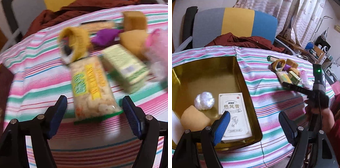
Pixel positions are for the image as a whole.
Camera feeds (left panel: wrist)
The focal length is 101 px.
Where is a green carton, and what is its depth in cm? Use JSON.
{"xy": [125, 65], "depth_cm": 11.8}
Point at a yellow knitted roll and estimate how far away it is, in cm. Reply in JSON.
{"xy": [75, 44], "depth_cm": 14.1}
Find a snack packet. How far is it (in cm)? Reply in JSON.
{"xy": [93, 88], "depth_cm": 11.8}
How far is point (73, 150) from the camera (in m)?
0.090
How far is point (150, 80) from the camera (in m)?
0.128
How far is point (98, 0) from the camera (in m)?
0.405
